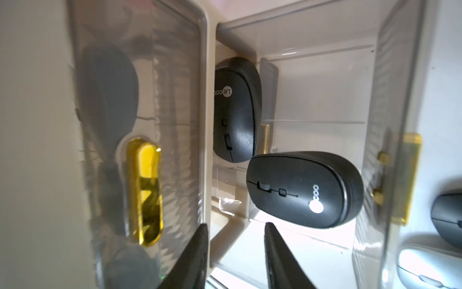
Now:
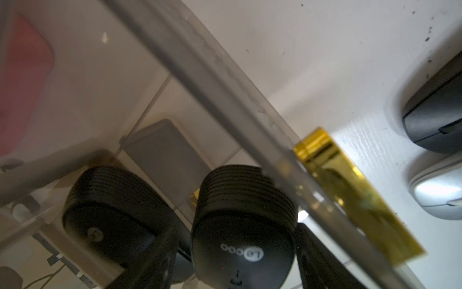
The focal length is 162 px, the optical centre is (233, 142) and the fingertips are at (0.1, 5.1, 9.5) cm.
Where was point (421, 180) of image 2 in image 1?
[413, 248]
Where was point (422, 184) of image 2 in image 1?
[411, 250]
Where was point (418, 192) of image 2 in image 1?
[402, 253]
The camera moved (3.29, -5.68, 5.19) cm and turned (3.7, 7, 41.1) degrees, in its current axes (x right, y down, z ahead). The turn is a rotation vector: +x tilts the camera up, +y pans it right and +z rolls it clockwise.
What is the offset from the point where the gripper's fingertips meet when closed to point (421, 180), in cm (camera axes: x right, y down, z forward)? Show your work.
Match in image 1: (413, 248)
Lens distortion: small, but non-square pixels can throw off triangulation
Depth ~ 14.6 cm
Right of the camera ~ 17.0 cm
Down from the camera ~ 3.2 cm
From the fingertips = (right, down, depth) - fingertips = (17.0, 3.2, 14.6) - (0.1, 5.1, 9.5) = (16.9, -1.9, 5.1) cm
Between the fingers? no
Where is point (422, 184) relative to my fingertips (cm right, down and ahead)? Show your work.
Match in image 1: (411, 250)
Lens distortion: small, but non-square pixels can throw off triangulation
Depth ~ 14.6 cm
Right of the camera ~ 17.2 cm
Down from the camera ~ 3.6 cm
From the fingertips = (right, down, depth) - fingertips = (17.2, 3.6, 14.6) - (0.1, 5.1, 9.5) = (17.1, -1.5, 5.1) cm
Between the fingers? no
